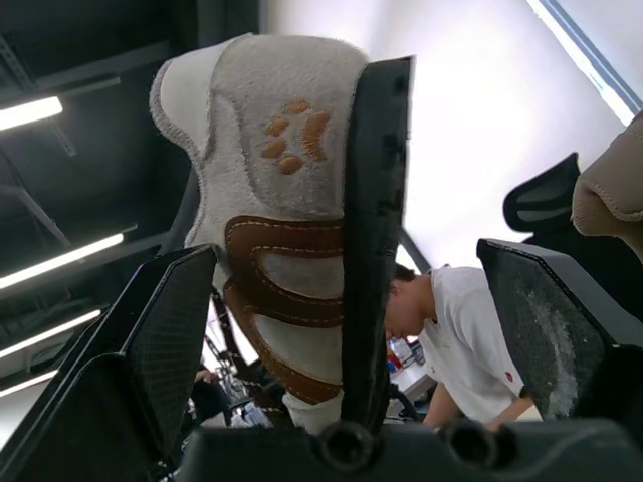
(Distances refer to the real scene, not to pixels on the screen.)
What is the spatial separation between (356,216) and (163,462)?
0.196 feet

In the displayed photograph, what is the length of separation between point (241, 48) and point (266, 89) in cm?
1.4

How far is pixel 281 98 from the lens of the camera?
8.8 cm

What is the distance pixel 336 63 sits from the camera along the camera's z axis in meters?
0.085

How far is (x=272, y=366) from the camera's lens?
120 millimetres

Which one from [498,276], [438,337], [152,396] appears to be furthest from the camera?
[438,337]

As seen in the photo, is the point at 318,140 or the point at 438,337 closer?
the point at 318,140

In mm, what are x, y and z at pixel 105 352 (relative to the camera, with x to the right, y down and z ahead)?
(-33, 18, 61)

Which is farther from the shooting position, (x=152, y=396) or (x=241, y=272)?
(x=241, y=272)

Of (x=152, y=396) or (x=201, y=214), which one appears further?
(x=201, y=214)

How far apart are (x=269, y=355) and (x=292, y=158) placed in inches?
2.41

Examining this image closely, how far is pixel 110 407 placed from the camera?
2.41 inches

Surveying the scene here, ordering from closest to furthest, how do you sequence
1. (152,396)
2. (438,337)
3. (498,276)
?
(152,396) < (498,276) < (438,337)

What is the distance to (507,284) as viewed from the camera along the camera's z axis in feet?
0.297

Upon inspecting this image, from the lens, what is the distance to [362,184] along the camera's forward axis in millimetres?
81

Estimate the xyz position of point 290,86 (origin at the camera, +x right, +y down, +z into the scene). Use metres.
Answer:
(-0.006, -0.034, 0.087)

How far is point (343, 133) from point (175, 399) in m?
0.062

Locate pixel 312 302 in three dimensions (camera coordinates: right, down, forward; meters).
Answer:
(-0.002, 0.016, 0.101)

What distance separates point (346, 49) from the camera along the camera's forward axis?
87mm

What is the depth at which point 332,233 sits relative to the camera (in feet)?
0.294

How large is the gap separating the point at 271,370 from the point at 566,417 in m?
0.080

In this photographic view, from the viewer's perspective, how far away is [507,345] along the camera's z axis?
0.306 feet
